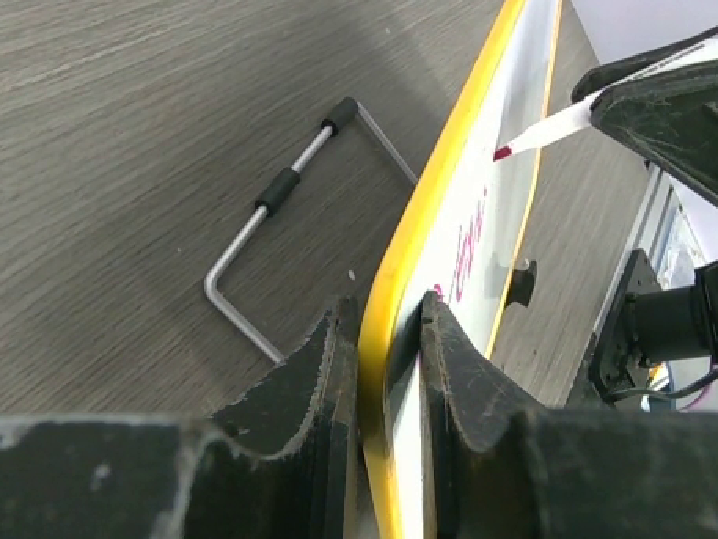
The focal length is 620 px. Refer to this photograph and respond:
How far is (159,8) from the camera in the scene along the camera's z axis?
0.272 m

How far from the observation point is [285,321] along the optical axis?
281 mm

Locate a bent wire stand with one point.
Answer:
(277, 189)

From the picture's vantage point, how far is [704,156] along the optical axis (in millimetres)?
199

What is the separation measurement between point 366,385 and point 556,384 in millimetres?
362

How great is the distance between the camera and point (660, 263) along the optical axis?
0.661 metres

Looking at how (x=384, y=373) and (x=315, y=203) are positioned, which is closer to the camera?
(x=384, y=373)

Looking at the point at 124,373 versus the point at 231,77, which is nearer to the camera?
the point at 124,373

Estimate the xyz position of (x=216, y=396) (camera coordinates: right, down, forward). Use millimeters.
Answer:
(-56, 50, 250)

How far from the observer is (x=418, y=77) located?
1.323 ft

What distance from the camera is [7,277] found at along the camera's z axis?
0.680 feet

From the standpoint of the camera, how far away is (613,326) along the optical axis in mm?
518

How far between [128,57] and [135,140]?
37 mm

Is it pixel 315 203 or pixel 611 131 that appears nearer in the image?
pixel 611 131

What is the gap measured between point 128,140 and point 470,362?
195mm

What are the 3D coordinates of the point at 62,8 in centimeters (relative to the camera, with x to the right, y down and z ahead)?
(-11.5, -10.1, 24.1)

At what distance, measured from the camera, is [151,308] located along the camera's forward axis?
9.42 inches

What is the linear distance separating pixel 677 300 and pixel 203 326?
41.7 cm
